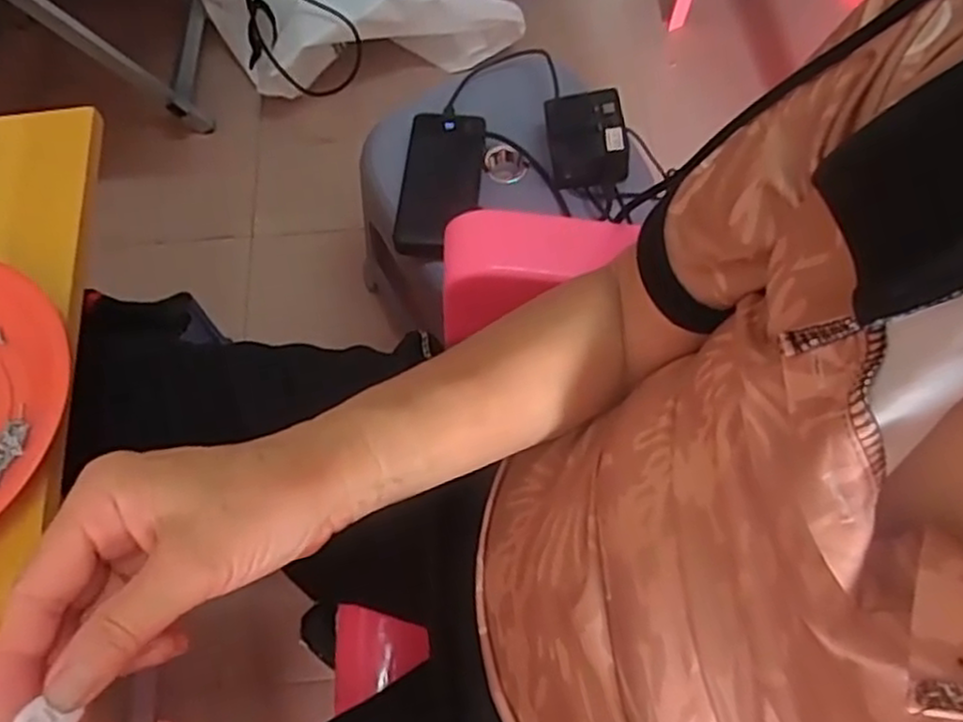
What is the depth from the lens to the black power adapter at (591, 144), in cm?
71.1
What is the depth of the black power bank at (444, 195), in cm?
73.0
